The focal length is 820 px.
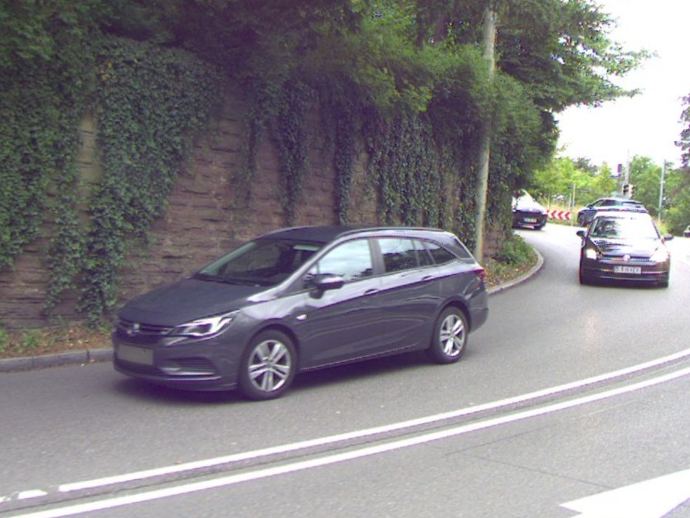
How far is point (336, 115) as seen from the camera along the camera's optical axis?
13.0 metres

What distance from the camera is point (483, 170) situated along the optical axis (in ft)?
57.9

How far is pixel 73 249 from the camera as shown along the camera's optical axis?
9532 millimetres

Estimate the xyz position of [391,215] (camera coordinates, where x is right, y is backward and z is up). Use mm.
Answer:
(782, -14240, 738)

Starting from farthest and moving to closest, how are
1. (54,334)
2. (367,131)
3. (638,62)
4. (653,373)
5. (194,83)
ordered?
(638,62), (367,131), (194,83), (54,334), (653,373)

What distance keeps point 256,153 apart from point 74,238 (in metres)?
3.17

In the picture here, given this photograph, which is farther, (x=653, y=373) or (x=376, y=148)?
(x=376, y=148)

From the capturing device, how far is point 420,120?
14939 millimetres

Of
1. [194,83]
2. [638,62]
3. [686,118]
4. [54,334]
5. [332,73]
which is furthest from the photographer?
[686,118]

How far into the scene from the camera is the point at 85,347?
9.25 meters

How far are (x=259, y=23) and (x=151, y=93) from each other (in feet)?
6.47

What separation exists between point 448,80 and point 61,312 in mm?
8388

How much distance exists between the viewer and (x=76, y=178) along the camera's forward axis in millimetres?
9671

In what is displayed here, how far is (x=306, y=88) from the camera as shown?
1239 centimetres

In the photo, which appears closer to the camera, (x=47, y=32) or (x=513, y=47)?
(x=47, y=32)

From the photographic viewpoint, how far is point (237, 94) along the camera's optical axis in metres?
11.5

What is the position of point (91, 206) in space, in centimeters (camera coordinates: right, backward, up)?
(-311, -983, 62)

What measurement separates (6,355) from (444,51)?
9.57 m

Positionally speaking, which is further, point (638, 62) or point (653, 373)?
point (638, 62)

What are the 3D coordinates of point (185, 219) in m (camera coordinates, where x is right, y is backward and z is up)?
(-2.16, -10.90, 0.51)

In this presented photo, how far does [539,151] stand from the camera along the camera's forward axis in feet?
65.3

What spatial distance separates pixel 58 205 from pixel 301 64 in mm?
4645

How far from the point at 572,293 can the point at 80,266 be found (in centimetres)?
905
